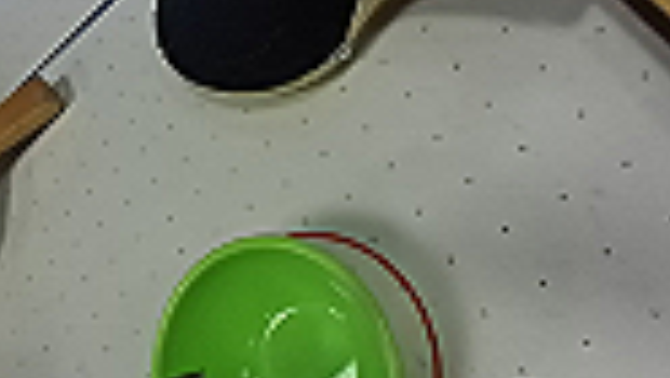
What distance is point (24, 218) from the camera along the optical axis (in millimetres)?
353

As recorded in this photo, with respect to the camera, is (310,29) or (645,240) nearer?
(645,240)

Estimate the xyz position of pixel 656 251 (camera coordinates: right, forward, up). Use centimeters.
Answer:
(11.9, 19.3, -2.3)

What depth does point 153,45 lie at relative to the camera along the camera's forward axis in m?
0.325

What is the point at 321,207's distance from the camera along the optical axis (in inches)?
9.95

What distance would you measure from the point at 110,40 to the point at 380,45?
212mm

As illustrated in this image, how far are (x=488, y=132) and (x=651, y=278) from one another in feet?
0.271

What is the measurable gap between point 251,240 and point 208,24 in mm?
154

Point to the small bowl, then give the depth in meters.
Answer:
[278,348], 0.239 meters

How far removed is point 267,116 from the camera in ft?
0.907

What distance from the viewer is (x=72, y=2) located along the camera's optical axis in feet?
1.230

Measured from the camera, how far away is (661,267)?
192 millimetres

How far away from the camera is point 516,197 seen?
0.216m

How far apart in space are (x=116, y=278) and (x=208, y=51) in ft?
0.511

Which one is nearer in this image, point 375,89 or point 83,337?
point 375,89

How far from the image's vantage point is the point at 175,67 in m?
0.295

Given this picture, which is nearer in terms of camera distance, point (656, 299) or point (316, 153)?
point (656, 299)

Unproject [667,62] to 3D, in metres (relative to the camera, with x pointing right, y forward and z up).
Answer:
(0.129, 0.203, 0.050)
